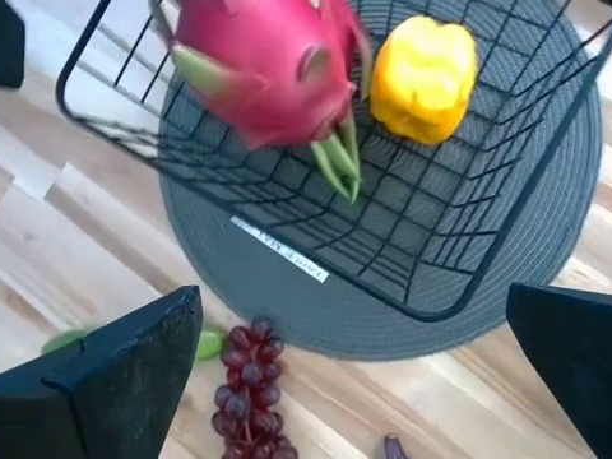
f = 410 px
Query: Can you estimate how far the yellow pepper seen at (x=420, y=77) is from the surface at (x=546, y=66) in centimeters? A rough figure will do. Answer in JSON.
Result: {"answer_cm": 13}
Query: How far is the yellow pepper seen at (x=420, y=77) from where the picture was taken in centimeters? A rough figure will do. Answer in JSON.
Result: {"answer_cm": 28}
Query: How far are the surface at (x=177, y=106) and the surface at (x=213, y=123) from each other in centimeters? A rough figure will do. Answer in JSON.
Result: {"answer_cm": 4}
Query: What distance separates the surface at (x=230, y=333) from the surface at (x=573, y=84) in centimeters? A rough figure will do. Answer in JSON.
Result: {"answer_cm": 35}
Query: How far does the camera sit from the surface at (x=213, y=123) in centimeters? A rough figure will do. Answer in JSON.
Result: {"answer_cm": 38}
Query: Which one is more in the foreground, the surface at (x=573, y=84) or the surface at (x=151, y=251)? Answer in JSON.
Result: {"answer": "surface at (x=573, y=84)"}
